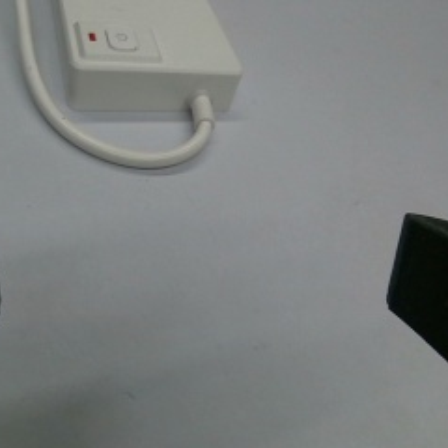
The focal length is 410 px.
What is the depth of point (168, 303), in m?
0.151
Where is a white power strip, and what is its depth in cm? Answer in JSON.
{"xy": [150, 55], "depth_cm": 19.1}
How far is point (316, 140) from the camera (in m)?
0.222
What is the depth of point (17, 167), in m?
0.170
